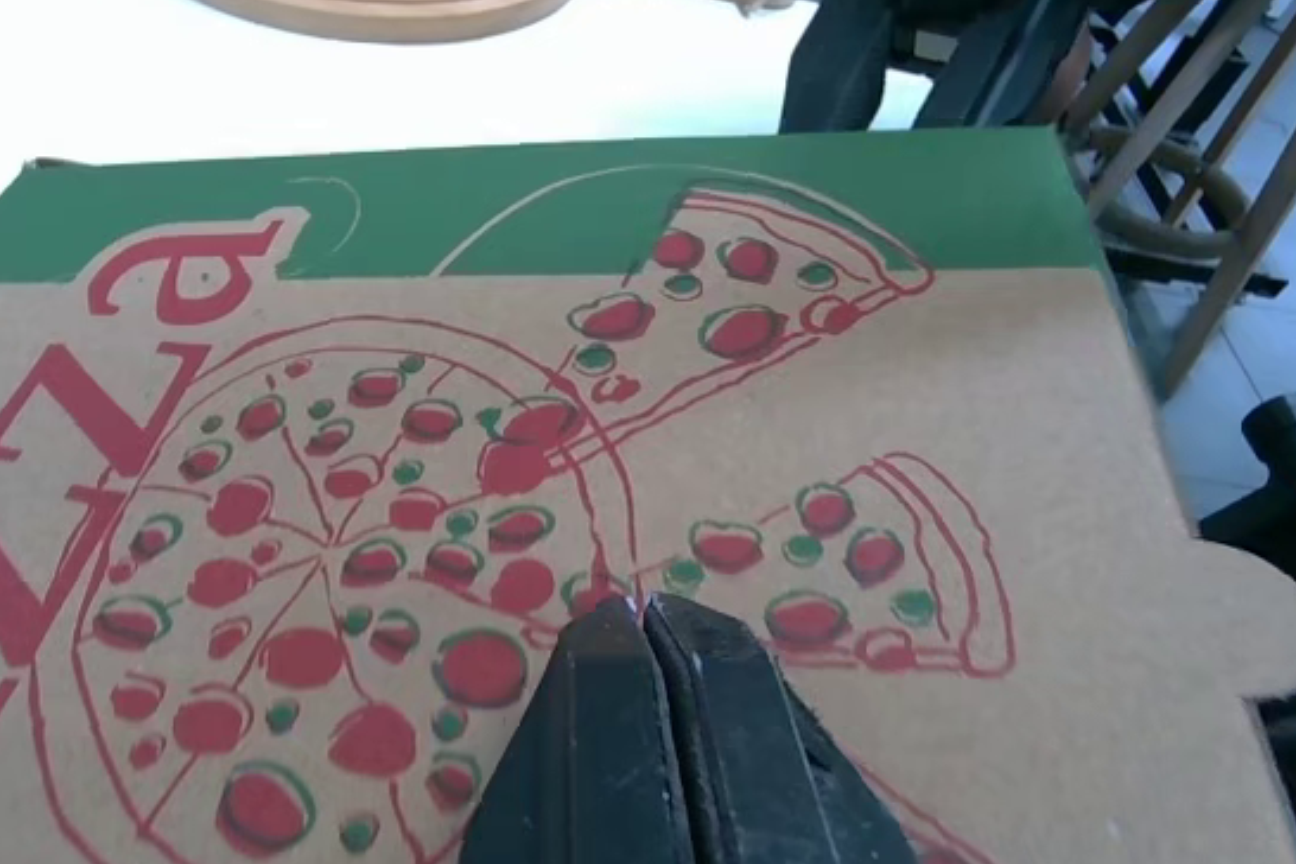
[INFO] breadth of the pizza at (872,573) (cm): 3.6
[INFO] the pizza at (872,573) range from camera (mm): 109
